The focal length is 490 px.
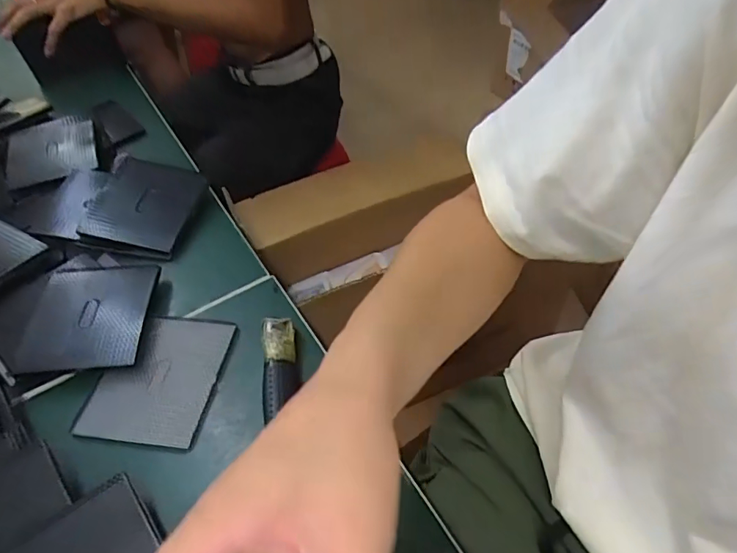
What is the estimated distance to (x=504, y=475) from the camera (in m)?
0.45

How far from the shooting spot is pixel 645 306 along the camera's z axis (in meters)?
0.31

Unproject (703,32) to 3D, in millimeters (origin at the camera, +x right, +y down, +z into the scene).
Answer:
(158, -115, 231)

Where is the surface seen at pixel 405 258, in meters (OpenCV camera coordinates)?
(0.023, -0.011, 0.302)

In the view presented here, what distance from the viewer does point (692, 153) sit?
0.25 m

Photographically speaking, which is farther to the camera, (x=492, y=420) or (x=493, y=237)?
(x=492, y=420)

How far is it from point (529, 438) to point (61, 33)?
2.626 feet

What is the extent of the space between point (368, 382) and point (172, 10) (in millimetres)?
810

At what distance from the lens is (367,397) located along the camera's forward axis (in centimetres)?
20.5

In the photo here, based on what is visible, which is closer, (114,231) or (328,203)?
(114,231)

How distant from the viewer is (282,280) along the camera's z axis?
978 millimetres

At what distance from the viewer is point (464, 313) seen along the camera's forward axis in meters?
0.32

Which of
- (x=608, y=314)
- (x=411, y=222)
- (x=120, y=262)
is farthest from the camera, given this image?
(x=411, y=222)

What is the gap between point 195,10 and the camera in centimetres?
78.2

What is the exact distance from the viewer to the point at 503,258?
372 mm

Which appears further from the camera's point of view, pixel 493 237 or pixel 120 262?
pixel 120 262

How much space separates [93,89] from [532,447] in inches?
29.58

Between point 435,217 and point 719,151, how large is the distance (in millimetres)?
161

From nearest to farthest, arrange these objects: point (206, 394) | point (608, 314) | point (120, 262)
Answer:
point (608, 314) < point (206, 394) < point (120, 262)

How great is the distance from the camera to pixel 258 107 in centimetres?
101.4

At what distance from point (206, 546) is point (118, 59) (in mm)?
778

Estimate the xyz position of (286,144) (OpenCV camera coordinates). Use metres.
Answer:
(-0.184, -0.296, 1.099)

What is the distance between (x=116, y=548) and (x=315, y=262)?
71.5 cm
